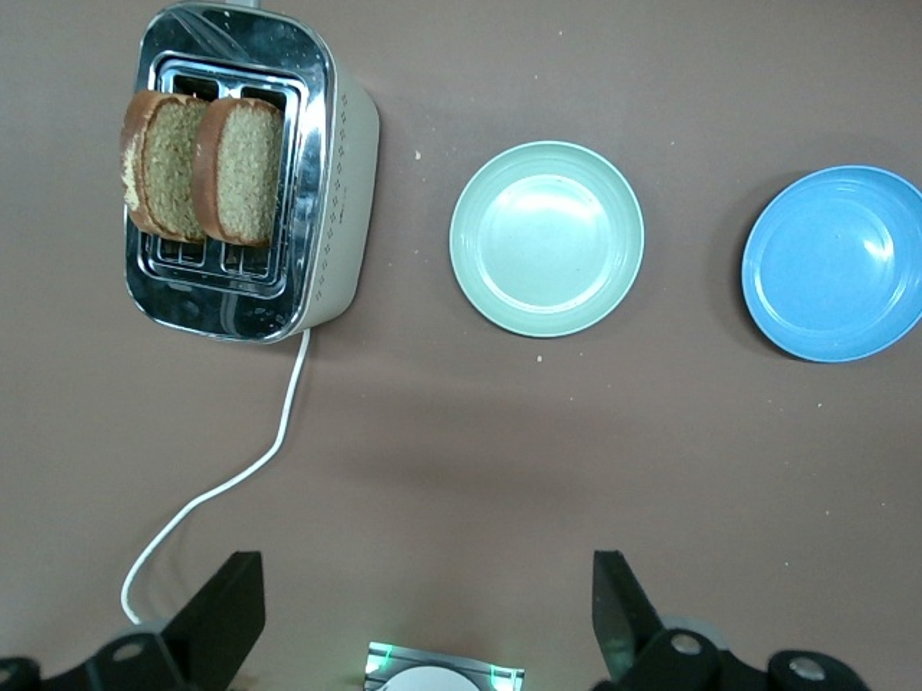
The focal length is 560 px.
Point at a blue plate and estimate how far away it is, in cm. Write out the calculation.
Location: (833, 248)
Edge pixels: (831, 169), (831, 362)
Apparent size = 362 - 169 = 193 px
Actual size ~ 19.5 cm
Depth = focal length * actual size / apparent size = 560 * 19.5 / 193 = 56.6 cm
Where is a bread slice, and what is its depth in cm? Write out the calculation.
Location: (238, 144)
Edge pixels: (228, 242), (243, 99)
Apparent size = sqrt((243 - 228)**2 + (242 - 99)**2) = 144 px
Actual size ~ 10.1 cm
Depth = focal length * actual size / apparent size = 560 * 10.1 / 144 = 39.3 cm
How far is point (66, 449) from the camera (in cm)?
66.7
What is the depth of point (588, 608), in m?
0.667
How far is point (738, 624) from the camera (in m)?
0.659
